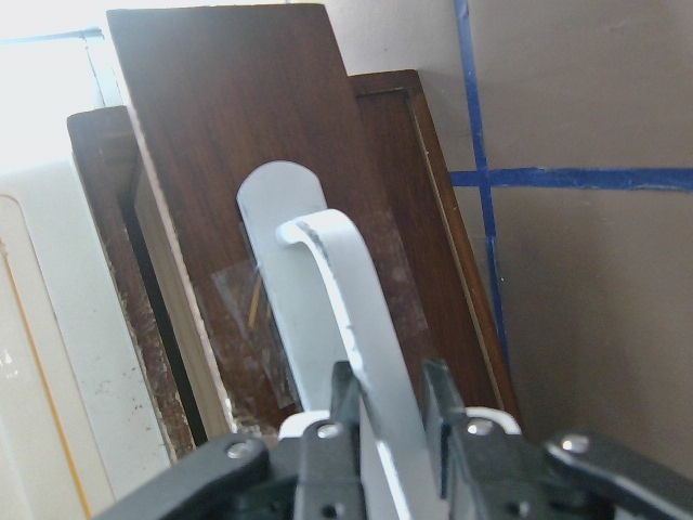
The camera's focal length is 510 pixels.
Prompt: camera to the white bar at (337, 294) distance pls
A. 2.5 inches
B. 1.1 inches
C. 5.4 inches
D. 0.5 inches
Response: C. 5.4 inches

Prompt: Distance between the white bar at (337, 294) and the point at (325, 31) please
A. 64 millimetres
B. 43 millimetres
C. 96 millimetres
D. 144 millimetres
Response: C. 96 millimetres

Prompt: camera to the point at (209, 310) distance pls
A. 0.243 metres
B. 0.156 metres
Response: B. 0.156 metres

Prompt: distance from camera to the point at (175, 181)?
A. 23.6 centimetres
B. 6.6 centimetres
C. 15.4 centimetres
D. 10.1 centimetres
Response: C. 15.4 centimetres

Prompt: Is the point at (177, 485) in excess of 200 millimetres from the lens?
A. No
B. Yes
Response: A. No

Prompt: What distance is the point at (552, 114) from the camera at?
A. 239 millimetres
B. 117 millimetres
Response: A. 239 millimetres

